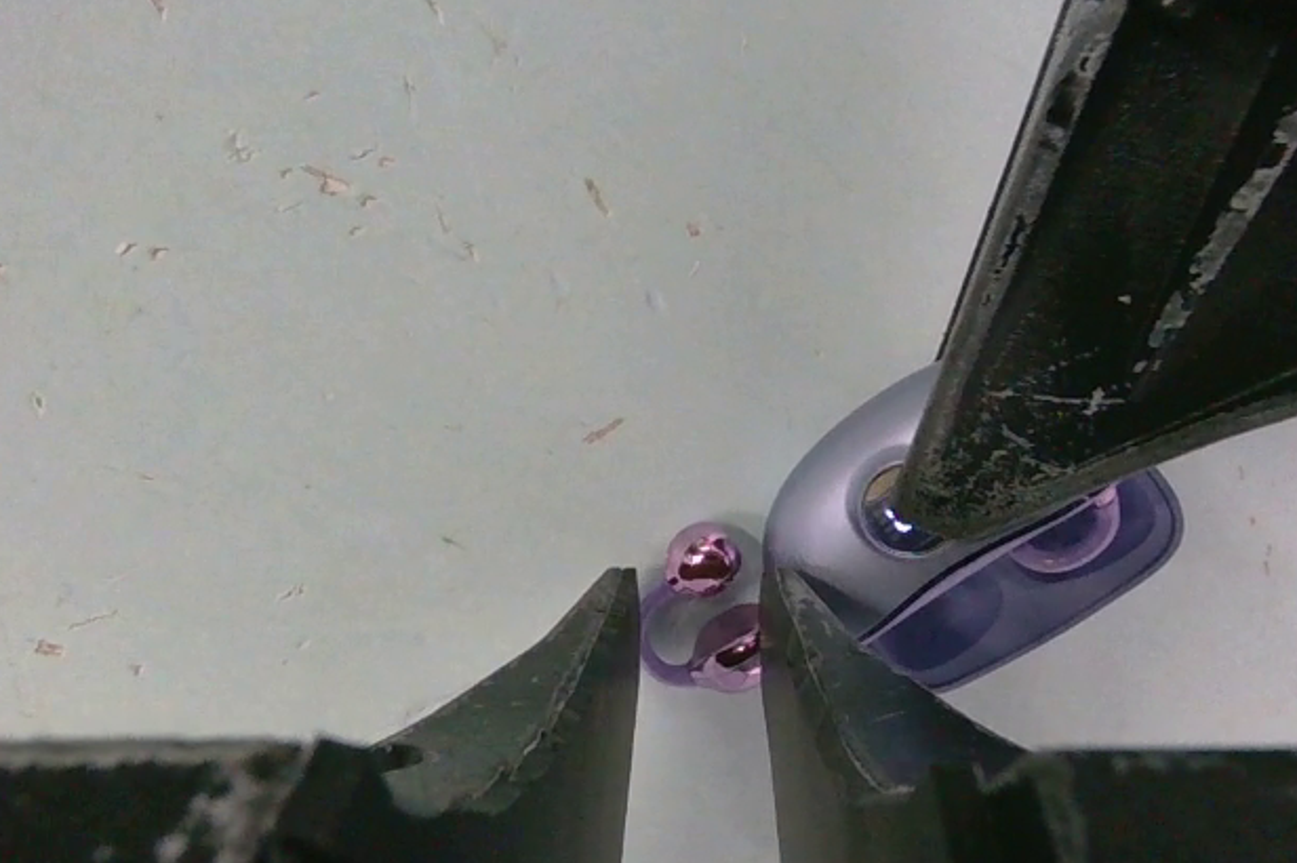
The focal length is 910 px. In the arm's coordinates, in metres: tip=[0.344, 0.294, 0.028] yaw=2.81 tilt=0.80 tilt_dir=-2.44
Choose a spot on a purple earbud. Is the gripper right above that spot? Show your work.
Purple earbud: pixel (702, 569)
Going straight down, the gripper lands at: (671, 571)
Error right in the image ≈ 0.005 m
Error up in the image ≈ 0.000 m
Image right, in the arm's axes = (cos(yaw), sin(yaw)) = (cos(2.81), sin(2.81)) = (-0.946, 0.326)
Image up, in the arm's axes = (-sin(yaw), cos(yaw)) = (-0.326, -0.946)
Move = error right × image right + error up × image up = 0.005 × (-0.946, 0.326) + 0.000 × (-0.326, -0.946) = (-0.005, 0.002) m
Goal = tip + move = (0.344, 0.294) + (-0.005, 0.002) = (0.339, 0.296) m
Length of the move = √((-0.005)² + 0.002²) = 0.005 m
Lined up (within 0.02 m)? 0.005 < 0.02, so yes
